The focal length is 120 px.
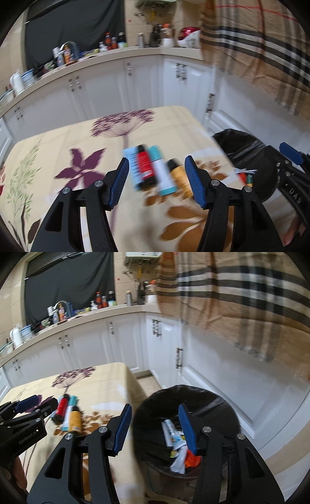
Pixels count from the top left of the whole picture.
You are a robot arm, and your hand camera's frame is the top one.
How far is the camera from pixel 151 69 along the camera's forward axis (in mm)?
962

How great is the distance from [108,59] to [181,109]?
78.5 cm

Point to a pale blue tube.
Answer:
[132,165]

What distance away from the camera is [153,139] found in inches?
9.56

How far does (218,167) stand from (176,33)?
56.83 inches

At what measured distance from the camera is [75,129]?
0.936 feet

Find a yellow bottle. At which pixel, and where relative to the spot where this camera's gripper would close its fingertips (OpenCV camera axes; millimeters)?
(179, 176), offset (32, 30, 24)

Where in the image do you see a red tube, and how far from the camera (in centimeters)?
(144,165), 17.4 centimeters

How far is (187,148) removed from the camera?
22.1 cm

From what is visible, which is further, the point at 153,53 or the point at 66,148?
the point at 153,53

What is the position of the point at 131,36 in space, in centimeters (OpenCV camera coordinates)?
(-30.8, -115.7, 110.6)

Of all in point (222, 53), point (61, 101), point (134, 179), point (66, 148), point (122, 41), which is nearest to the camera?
point (134, 179)

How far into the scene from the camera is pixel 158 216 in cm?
12.9

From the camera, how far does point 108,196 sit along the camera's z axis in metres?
0.066

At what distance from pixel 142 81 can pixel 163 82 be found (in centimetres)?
21.2

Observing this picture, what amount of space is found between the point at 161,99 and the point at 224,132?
918mm

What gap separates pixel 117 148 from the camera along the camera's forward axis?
0.230m

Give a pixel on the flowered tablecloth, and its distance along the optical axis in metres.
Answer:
(58, 147), 0.229 metres

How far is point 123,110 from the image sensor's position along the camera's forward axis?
1111mm

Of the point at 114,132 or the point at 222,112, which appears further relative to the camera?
the point at 222,112

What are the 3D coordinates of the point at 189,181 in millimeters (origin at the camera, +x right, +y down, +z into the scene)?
(31, 48, 100)
